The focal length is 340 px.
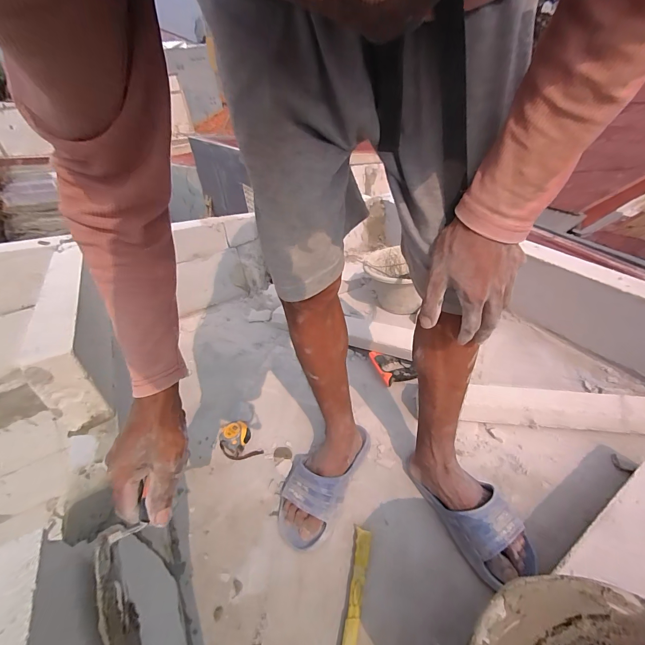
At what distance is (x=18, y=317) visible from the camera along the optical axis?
38.29 inches

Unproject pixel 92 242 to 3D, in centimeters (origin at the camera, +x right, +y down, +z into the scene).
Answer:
(-21.3, -7.4, 32.6)

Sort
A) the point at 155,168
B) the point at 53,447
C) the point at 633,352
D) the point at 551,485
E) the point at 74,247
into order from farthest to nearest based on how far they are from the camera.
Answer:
1. the point at 53,447
2. the point at 74,247
3. the point at 633,352
4. the point at 551,485
5. the point at 155,168

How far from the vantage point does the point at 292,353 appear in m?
1.015

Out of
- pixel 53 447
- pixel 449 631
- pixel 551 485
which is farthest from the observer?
pixel 53 447

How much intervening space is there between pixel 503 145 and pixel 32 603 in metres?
0.541

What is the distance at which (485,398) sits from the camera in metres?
0.714

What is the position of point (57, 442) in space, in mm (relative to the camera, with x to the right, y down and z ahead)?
(-889, 407, 1161)

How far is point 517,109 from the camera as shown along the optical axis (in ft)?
0.976

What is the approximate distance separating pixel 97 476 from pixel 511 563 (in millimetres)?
656

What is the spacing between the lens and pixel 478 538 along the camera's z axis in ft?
1.720

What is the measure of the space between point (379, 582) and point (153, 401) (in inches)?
18.46

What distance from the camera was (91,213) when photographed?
1.027ft

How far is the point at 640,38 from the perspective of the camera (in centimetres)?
23.3

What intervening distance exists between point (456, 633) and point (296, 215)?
62.9 centimetres

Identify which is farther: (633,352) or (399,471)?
(633,352)

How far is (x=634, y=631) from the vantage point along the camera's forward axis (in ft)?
1.028

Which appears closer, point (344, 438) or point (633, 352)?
point (344, 438)

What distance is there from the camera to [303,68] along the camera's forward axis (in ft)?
1.180

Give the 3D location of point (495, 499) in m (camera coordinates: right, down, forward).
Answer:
(0.301, 0.307, 0.569)

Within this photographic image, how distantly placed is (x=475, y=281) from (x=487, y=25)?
0.240 metres

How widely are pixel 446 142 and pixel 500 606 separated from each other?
470 millimetres

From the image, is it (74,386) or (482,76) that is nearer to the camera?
(482,76)
